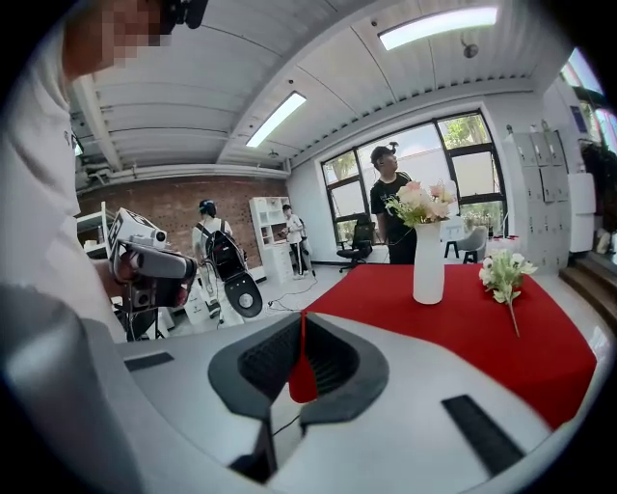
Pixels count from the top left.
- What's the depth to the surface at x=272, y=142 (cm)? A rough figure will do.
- 261 cm
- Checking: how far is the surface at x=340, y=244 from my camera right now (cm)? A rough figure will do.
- 357 cm
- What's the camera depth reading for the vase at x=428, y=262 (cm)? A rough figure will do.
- 33 cm
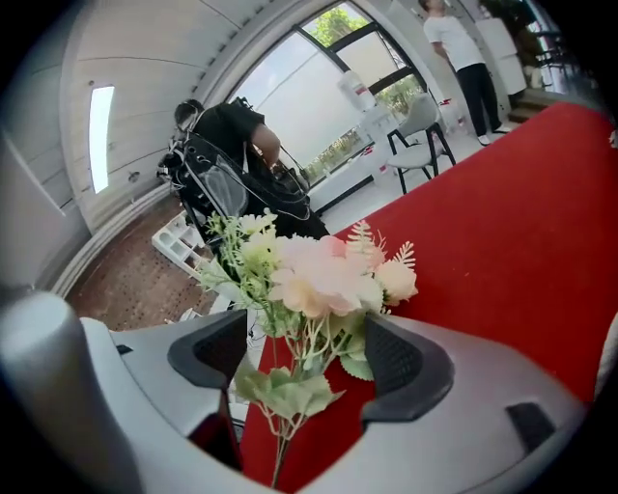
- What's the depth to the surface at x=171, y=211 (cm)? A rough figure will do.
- 239 cm
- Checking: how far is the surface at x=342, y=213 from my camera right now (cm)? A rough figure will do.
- 201 cm
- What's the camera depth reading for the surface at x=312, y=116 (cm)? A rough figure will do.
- 183 cm
